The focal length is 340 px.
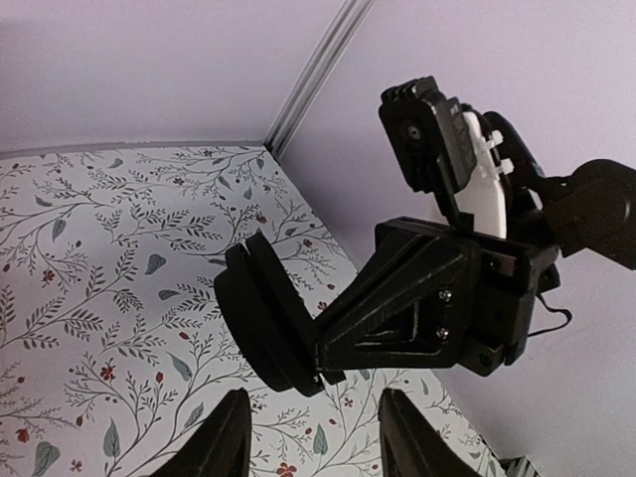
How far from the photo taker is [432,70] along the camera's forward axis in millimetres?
428

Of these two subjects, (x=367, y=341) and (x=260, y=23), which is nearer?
(x=367, y=341)

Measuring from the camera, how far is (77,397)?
0.683 ft

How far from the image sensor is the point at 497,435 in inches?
16.74

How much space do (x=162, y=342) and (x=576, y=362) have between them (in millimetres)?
507

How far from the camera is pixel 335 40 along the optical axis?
50.0cm

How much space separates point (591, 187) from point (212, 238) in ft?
1.249

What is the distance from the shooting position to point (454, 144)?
0.137 m

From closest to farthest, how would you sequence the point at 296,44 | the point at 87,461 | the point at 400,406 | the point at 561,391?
the point at 400,406 < the point at 87,461 < the point at 561,391 < the point at 296,44

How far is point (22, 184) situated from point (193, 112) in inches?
10.94

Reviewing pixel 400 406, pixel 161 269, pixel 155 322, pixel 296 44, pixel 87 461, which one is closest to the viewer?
pixel 400 406

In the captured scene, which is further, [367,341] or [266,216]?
[266,216]

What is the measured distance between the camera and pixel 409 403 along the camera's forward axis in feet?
0.262

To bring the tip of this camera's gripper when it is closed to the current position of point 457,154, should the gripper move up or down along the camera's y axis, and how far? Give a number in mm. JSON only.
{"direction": "up", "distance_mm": 87}

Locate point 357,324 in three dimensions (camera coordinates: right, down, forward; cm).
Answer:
(1.7, 3.7, 13.6)

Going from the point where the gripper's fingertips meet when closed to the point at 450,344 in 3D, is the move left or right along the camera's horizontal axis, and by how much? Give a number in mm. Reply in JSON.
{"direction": "right", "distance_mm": 68}

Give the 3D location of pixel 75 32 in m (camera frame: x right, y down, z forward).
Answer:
(-0.274, -0.230, 0.271)

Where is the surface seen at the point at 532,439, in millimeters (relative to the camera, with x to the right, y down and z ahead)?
(341, 324, 389)

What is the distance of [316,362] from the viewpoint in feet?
0.438

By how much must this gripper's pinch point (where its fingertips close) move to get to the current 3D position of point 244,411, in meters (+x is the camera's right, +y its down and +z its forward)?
(-0.020, -0.001, -0.008)

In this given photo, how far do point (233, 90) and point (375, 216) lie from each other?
11.98 inches

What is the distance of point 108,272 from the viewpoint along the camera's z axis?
29.8cm

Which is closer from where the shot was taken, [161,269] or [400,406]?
[400,406]

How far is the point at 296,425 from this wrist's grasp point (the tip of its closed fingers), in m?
0.242

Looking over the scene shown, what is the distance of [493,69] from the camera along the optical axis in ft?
1.212

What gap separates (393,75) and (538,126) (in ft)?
0.758

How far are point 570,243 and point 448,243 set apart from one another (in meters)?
0.093
